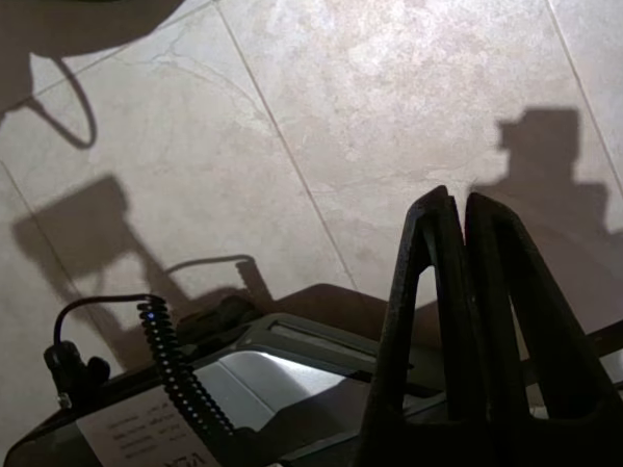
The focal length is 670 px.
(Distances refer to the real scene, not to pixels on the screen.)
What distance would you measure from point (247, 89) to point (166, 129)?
0.10 meters

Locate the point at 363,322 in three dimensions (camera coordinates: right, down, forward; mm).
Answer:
(60, 101, 764)

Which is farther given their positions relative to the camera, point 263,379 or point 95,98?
point 95,98

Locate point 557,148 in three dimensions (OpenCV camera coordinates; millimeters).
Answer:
(255, -89, 671)

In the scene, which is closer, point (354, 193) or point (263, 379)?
point (263, 379)

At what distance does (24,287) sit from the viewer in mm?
851

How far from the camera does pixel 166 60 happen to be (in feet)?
2.44

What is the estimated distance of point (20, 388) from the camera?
88.9 centimetres

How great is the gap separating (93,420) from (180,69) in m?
0.37

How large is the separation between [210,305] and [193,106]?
21.3cm

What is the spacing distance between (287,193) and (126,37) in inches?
9.20

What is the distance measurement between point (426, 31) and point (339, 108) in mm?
120

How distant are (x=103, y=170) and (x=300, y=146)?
22.5 cm

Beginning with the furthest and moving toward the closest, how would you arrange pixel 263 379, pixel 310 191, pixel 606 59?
pixel 310 191 → pixel 606 59 → pixel 263 379

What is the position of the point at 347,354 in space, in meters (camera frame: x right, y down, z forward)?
(0.030, 0.096, 0.539)

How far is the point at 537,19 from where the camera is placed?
0.65m

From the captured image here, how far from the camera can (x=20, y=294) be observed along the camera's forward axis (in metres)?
0.85

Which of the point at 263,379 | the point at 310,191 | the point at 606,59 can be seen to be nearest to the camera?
the point at 263,379

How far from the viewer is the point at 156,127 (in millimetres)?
764

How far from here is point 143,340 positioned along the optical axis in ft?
2.73

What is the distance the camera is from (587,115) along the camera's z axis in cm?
65.7

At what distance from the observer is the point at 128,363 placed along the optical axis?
0.85 metres

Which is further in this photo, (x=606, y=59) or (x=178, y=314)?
(x=178, y=314)
